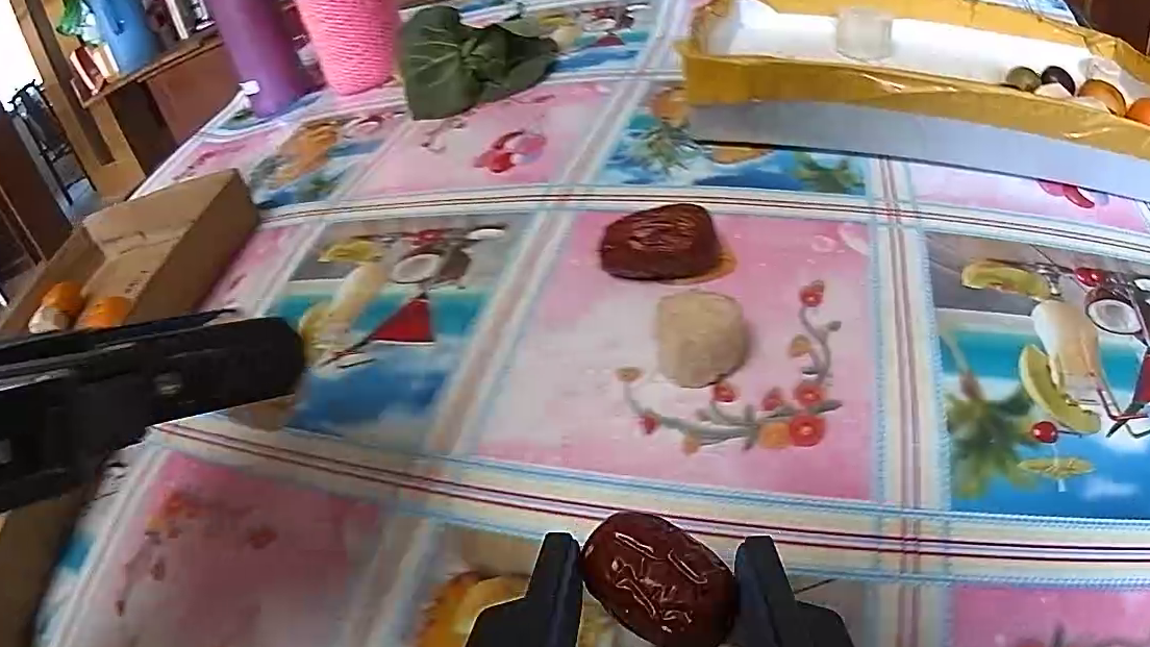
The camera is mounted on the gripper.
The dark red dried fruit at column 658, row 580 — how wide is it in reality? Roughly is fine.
A grasp on the dark red dried fruit at column 658, row 580 requires a jaw opening of about 2 centimetres.
